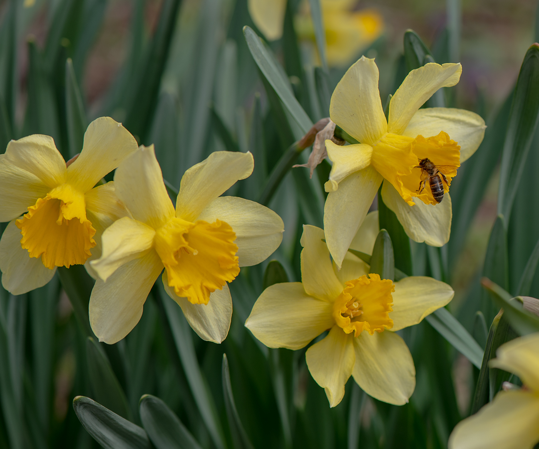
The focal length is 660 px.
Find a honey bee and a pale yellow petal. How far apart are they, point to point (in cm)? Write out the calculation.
Honey bee: at (432, 177), depth ~ 20.1 cm
Pale yellow petal: at (349, 210), depth ~ 19.3 cm
Difference in the image plane ~ 2.8 cm
Depth difference = 20.1 - 19.3 = 0.8 cm
Distance = sqrt(difference in the image plane**2 + depth difference**2) = sqrt(2.8**2 + 0.8**2) = 2.9 cm
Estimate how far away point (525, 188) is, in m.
0.290
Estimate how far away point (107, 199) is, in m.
0.191
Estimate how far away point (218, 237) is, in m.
0.189
